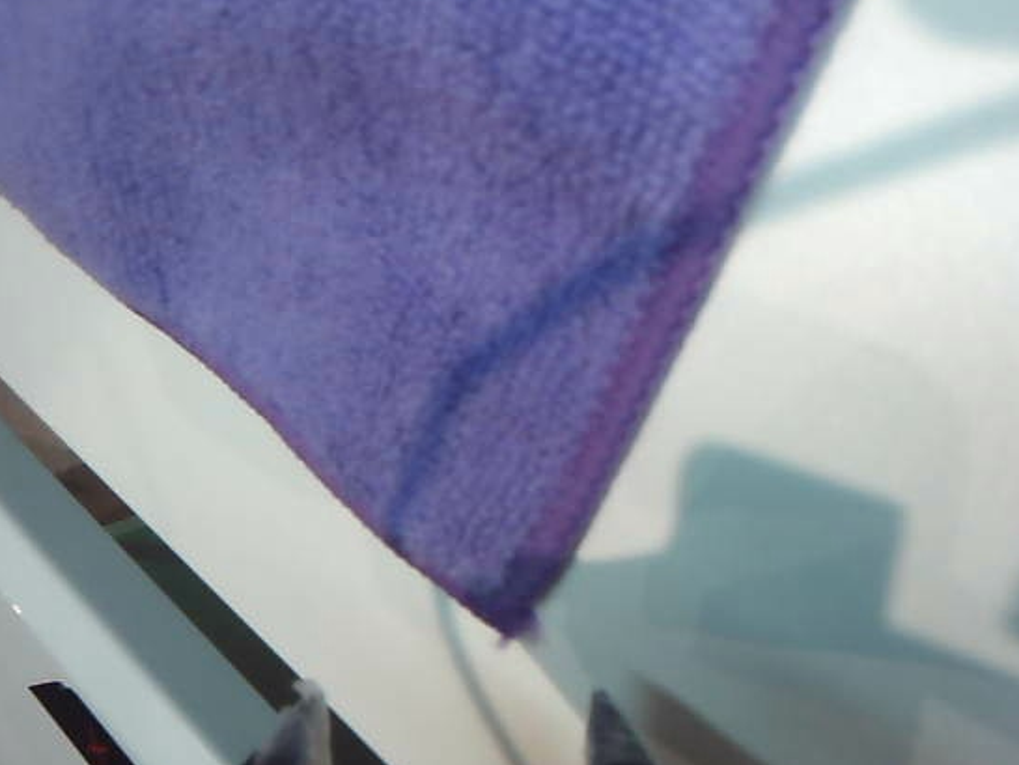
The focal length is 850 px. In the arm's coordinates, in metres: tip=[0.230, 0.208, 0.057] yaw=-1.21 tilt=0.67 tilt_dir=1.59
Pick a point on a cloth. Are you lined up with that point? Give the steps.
Cloth: pixel (420, 174)
Going straight down, the gripper lands at: (585, 598)
Error right in the image ≈ -0.023 m
Error up in the image ≈ 0.055 m
Image right, in the arm's axes = (cos(yaw), sin(yaw)) = (cos(-1.21), sin(-1.21)) = (0.353, -0.936)
Image up, in the arm's axes = (-sin(yaw), cos(yaw)) = (0.936, 0.353)
Move = error right × image right + error up × image up = -0.023 × (0.353, -0.936) + 0.055 × (0.936, 0.353) = (0.043, 0.041) m
Target = tip + move = (0.230, 0.208) + (0.043, 0.041) = (0.273, 0.249) m
Length of the move = √(0.043² + 0.041²) = 0.059 m
Lined up (within 0.02 m)? 0.059 ≥ 0.02, so no
